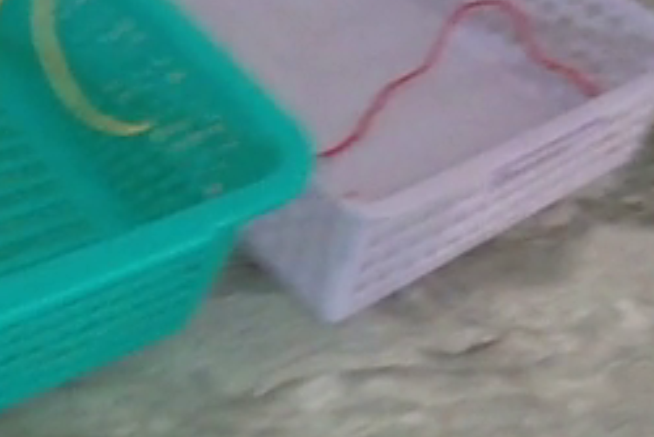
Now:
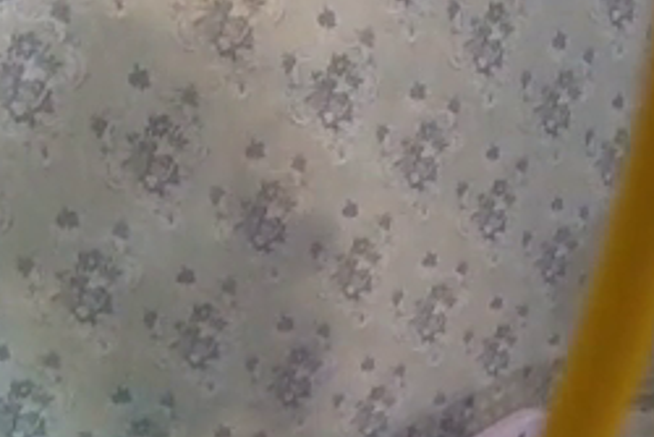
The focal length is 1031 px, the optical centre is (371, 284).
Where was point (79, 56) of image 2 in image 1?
out of view
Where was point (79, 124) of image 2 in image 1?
out of view
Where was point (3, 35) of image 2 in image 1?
out of view
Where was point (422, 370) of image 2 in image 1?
out of view
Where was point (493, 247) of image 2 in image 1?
out of view
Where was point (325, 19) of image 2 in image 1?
out of view
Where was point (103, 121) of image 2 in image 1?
out of view
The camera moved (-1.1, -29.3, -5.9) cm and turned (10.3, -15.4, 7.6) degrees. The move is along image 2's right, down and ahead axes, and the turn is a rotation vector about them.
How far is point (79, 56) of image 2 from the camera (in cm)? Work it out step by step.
Same point in image 1: out of view, so can't triangulate
Estimated depth ≈ 52.4 cm
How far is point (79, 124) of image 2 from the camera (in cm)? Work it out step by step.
Same point in image 1: out of view, so can't triangulate
Estimated depth ≈ 54.0 cm
